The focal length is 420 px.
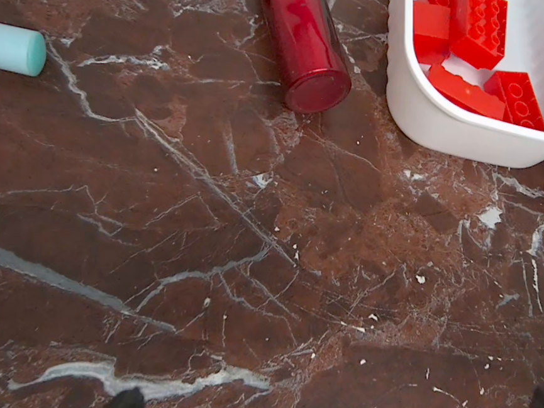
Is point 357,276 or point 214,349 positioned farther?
point 357,276

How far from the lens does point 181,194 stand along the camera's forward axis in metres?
0.276

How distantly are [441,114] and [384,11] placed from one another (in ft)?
0.472

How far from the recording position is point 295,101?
0.284 meters

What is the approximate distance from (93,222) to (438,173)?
233mm

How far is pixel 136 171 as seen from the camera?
0.908ft

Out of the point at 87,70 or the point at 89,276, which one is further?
the point at 87,70

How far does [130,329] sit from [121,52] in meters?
0.172

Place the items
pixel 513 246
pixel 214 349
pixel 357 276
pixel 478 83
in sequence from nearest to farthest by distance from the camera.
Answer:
pixel 214 349, pixel 357 276, pixel 513 246, pixel 478 83

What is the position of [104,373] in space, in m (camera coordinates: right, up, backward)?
(-0.084, -0.081, -0.240)

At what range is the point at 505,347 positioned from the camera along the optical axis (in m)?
0.268

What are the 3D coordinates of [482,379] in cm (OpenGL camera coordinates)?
(13.4, -10.4, -25.9)

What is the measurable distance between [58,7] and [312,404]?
0.294 metres

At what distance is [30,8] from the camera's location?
12.02 inches

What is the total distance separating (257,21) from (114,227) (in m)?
0.178

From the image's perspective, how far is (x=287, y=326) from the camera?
10.11 inches

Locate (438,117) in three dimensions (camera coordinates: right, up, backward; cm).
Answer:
(11.0, 5.3, -26.1)

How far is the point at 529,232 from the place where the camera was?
0.982ft

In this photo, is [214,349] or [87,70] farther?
[87,70]

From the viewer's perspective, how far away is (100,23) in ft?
1.013

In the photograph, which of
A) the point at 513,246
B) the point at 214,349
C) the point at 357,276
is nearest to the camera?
the point at 214,349

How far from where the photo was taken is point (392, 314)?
266 millimetres

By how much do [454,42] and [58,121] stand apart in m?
0.277
